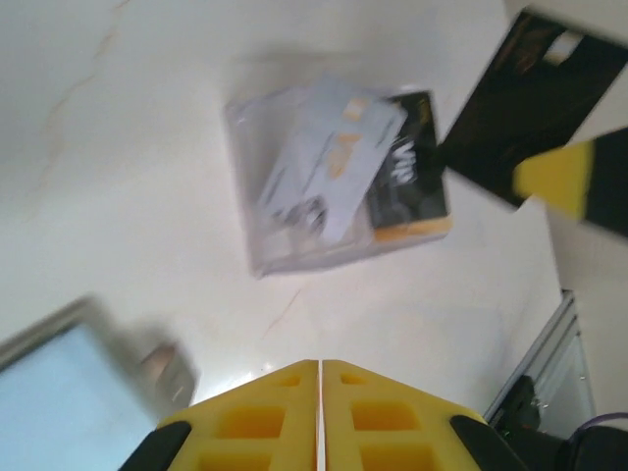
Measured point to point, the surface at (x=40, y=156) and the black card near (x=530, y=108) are 23.2 centimetres apart.
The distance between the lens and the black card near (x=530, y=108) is 19.0 centimetres.
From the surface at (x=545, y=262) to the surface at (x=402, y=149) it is 40.9 centimetres.
